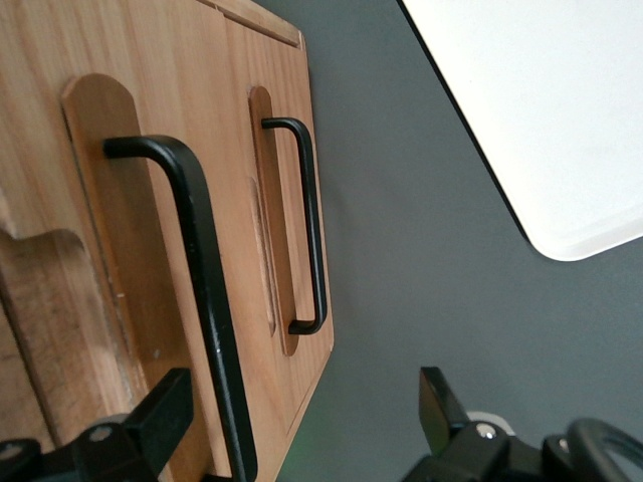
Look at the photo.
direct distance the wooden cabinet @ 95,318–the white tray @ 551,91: 36.2 centimeters.
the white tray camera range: 32.2 centimeters.
